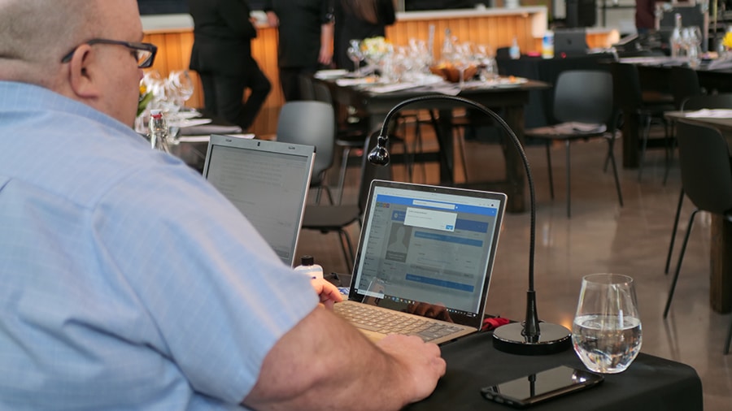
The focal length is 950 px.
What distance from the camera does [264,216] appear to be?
2.03 metres

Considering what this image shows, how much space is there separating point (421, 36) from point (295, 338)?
362 inches

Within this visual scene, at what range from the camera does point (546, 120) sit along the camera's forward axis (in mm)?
8391

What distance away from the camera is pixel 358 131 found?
6.55 metres

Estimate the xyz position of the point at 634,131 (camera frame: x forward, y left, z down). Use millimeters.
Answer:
(7305, -2058, -564)

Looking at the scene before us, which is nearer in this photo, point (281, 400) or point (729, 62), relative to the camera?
point (281, 400)

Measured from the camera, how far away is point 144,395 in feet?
3.68

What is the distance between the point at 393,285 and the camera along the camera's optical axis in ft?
5.86

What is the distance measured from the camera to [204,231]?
1095 millimetres

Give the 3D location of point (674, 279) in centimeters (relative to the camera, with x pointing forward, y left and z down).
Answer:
(383, -124, 30)

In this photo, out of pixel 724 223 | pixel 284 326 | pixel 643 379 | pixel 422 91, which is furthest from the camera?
pixel 422 91

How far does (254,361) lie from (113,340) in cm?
17

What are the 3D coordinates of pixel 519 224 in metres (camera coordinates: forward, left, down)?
(5.71, -0.92, 0.11)

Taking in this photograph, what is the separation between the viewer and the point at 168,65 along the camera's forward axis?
9.38m

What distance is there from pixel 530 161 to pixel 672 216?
224 centimetres

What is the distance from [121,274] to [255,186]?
98 centimetres

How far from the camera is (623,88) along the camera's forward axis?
702 centimetres

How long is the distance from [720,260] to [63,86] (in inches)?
128

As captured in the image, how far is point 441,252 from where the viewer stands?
67.9 inches

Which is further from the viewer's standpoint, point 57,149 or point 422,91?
point 422,91

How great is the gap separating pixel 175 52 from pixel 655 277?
243 inches

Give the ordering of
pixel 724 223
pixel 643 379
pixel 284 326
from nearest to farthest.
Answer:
pixel 284 326 < pixel 643 379 < pixel 724 223

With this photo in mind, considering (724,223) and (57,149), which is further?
(724,223)
